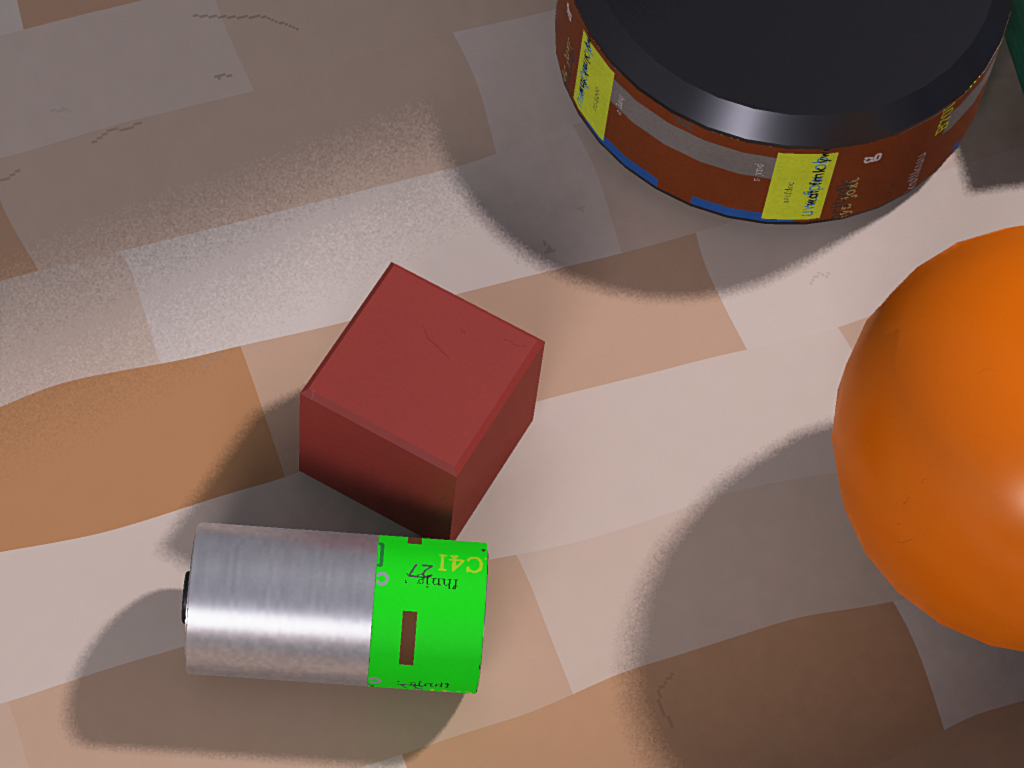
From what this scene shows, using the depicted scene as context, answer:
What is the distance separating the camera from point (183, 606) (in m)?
0.512

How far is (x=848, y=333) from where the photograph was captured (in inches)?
22.27

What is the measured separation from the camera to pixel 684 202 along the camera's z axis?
57.2cm

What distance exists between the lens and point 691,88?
1.798 feet

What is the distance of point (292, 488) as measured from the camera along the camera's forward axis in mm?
542

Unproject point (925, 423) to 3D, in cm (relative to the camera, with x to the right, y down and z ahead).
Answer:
(6.7, 0.6, 49.2)

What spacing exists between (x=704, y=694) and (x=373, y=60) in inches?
5.73

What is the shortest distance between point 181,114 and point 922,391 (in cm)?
16.5

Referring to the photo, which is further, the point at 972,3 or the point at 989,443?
the point at 972,3

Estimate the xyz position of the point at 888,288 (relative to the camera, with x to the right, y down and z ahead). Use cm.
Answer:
(7.1, -1.8, 57.1)

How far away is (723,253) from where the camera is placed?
0.572m

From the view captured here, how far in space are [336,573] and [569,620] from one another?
0.161 feet

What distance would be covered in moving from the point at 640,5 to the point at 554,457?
8.5 centimetres

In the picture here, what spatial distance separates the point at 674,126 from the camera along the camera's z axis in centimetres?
55.4

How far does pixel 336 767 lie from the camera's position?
51.7 cm

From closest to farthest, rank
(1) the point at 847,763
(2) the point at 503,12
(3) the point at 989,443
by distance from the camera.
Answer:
(3) the point at 989,443, (1) the point at 847,763, (2) the point at 503,12

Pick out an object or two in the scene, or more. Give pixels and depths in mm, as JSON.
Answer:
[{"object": "battery", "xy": [335, 608], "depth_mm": 504}]

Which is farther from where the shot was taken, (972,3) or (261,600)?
(972,3)
